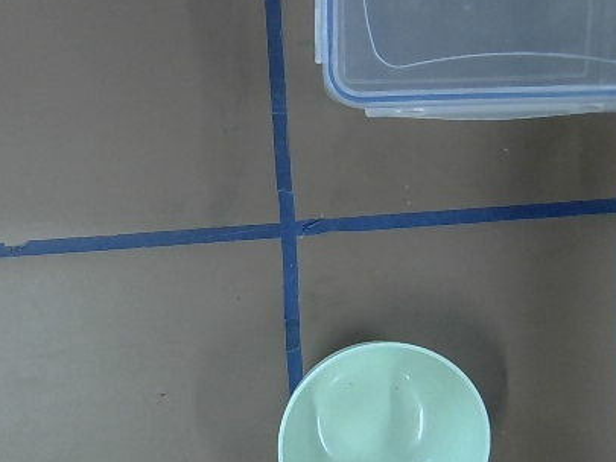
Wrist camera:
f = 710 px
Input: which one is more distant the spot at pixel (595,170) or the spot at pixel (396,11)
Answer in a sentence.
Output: The spot at pixel (595,170) is the farther one.
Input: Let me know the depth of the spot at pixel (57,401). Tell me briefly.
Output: 18.6 inches from the camera.
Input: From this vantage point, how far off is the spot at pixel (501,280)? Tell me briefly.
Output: 19.6 inches or so.
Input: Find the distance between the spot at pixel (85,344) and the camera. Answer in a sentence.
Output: It's 18.5 inches away.
